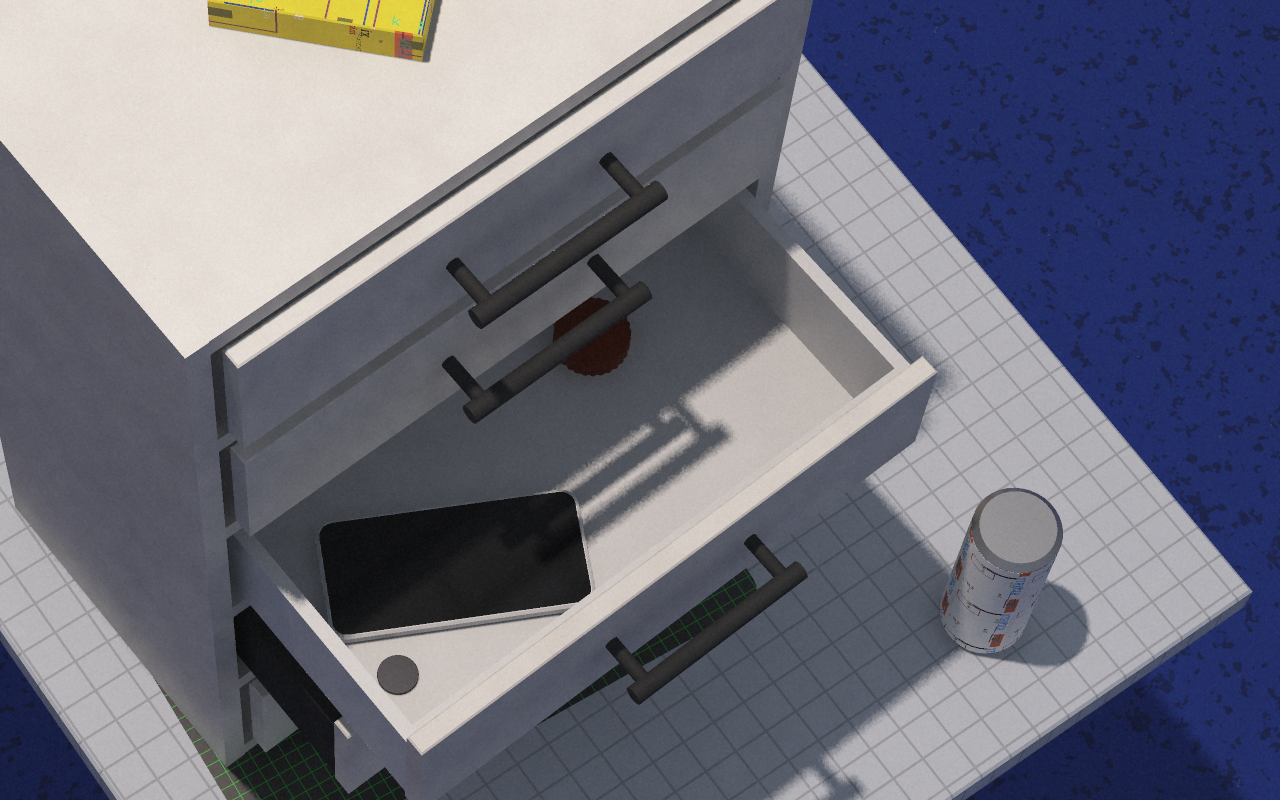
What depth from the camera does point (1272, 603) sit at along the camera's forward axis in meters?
2.868

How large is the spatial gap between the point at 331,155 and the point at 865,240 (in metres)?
0.680

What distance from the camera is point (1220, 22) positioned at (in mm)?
3102

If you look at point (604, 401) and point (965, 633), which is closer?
point (604, 401)

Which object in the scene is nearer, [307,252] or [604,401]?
[307,252]

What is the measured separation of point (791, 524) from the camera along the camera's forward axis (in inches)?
75.53

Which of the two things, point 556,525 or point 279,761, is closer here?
point 556,525

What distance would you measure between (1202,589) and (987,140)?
91.5cm

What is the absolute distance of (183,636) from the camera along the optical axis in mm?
1971

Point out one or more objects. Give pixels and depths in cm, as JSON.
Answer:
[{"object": "can", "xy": [1000, 570], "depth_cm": 204.2}]

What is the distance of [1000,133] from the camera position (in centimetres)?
303.9

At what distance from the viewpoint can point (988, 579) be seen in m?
2.059

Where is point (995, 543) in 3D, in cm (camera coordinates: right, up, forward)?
(20.3, -8.2, 204.1)

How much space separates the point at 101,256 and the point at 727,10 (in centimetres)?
32.7

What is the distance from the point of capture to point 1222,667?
284.1 cm

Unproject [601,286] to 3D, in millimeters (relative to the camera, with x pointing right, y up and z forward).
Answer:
(-20, 59, 1868)

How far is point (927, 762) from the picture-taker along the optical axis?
212.4cm

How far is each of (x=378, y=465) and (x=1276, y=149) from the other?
1334mm
